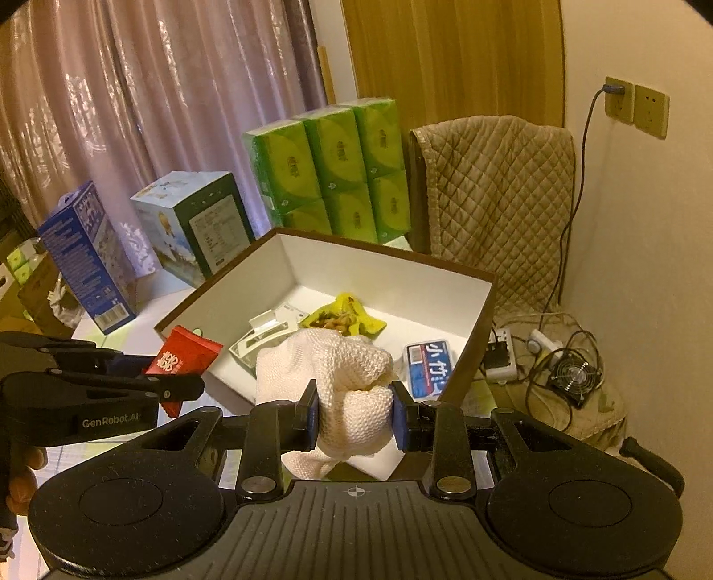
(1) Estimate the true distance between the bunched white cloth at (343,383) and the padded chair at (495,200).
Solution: 0.664 metres.
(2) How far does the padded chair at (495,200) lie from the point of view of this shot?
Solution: 0.654 metres.
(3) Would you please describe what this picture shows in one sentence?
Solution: A black gripper holds a bunched white cloth over an open box containing a few small items, while a second gripper on the left holds a red packet, with cartons and a quilted chair behind.
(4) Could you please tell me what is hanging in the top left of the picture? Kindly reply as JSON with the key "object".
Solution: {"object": "curtain"}
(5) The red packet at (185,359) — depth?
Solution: 0.208 metres.
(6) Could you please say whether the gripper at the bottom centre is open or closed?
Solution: It is partly open, with its jaws apart around what it is holding.
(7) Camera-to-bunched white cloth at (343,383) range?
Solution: 0.129 metres.
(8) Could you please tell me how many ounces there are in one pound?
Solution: 16 ounces
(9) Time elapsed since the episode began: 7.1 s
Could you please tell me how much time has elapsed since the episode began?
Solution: 7.1 seconds
